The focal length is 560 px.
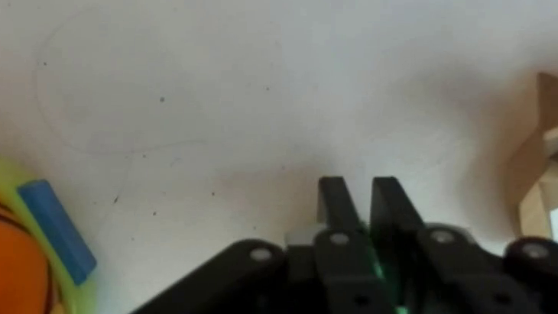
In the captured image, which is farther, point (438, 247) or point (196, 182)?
point (196, 182)

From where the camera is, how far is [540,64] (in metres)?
0.193

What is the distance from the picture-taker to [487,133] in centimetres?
19.4

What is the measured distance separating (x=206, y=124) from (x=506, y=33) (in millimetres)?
106

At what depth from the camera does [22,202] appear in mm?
152

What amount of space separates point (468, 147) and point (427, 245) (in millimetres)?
78

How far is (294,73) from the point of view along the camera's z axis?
185 millimetres

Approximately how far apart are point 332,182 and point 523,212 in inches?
2.46

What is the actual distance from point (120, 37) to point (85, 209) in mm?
57

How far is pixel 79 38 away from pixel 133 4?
2.1 cm

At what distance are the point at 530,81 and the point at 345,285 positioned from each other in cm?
12.7

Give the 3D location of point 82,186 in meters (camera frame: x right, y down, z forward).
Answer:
(-0.064, 0.009, 0.182)

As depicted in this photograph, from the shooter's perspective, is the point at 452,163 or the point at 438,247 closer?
the point at 438,247

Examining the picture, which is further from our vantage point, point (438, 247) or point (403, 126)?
point (403, 126)

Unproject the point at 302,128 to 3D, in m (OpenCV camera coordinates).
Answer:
(0.008, -0.009, 0.187)

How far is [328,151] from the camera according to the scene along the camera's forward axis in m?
0.189

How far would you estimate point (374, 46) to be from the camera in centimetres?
18.6

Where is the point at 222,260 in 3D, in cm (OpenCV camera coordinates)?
(-1.2, 2.2, 11.7)

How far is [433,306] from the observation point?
11.9 cm

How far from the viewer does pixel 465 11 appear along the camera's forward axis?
188mm

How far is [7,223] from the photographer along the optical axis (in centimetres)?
14.3
